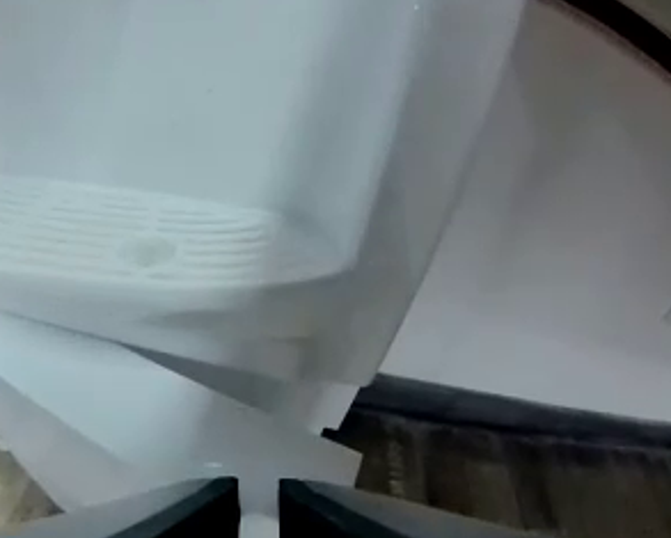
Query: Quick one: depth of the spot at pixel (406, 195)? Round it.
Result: 4 in
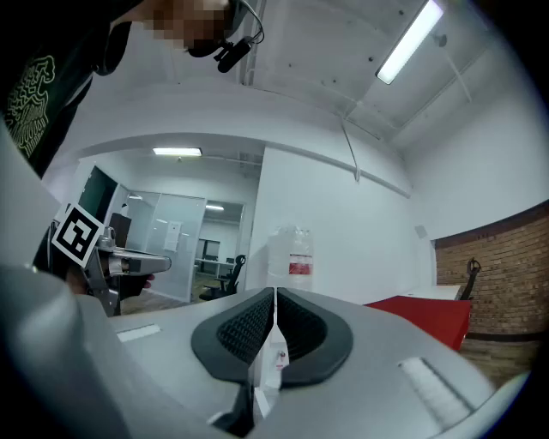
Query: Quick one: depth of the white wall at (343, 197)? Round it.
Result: 44 in
